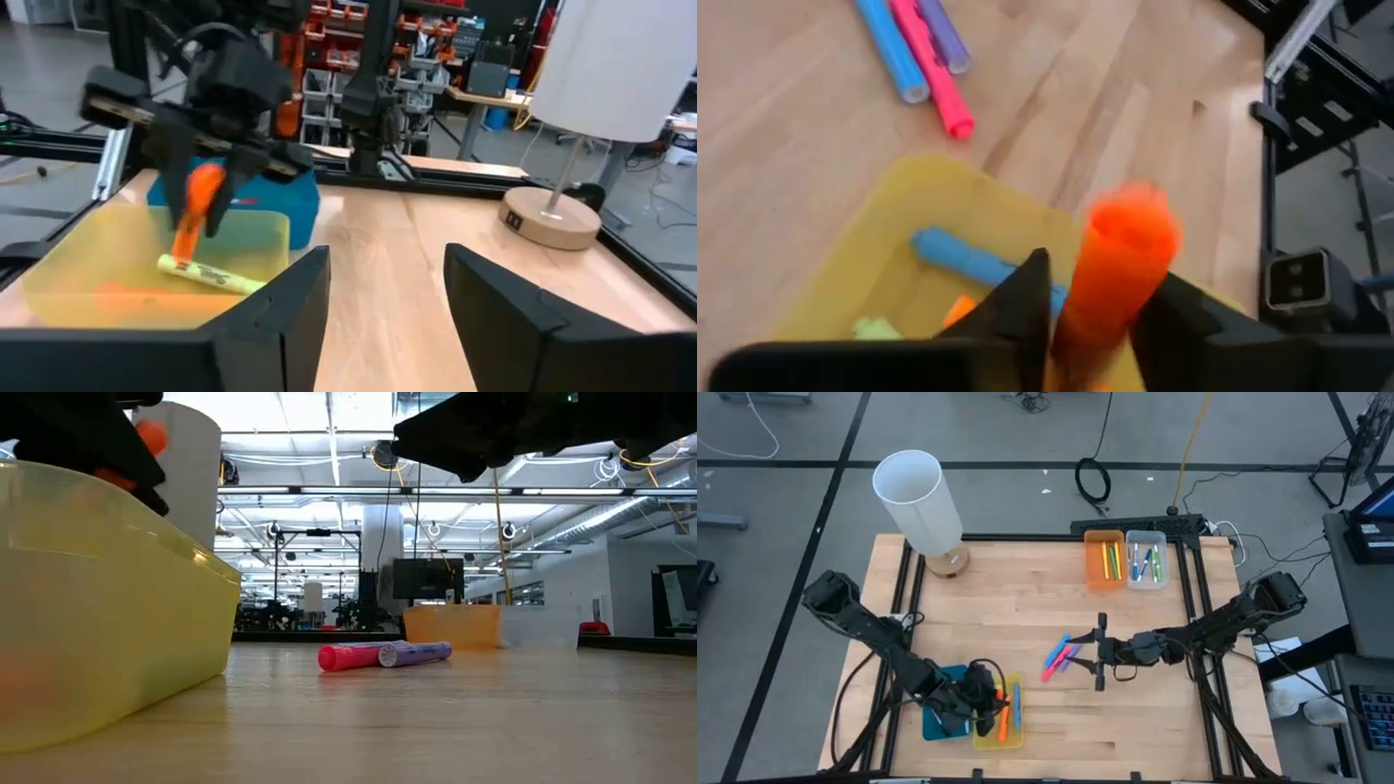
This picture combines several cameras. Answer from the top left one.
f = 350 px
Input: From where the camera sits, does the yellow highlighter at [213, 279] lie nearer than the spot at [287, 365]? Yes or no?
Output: no
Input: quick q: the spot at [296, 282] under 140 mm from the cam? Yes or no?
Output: yes
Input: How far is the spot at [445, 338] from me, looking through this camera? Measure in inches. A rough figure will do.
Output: 13 in, roughly.
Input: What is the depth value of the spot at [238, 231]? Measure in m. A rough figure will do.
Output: The spot at [238, 231] sits about 0.37 m away.
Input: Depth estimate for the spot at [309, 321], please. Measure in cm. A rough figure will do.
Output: Somewhere near 8 cm.
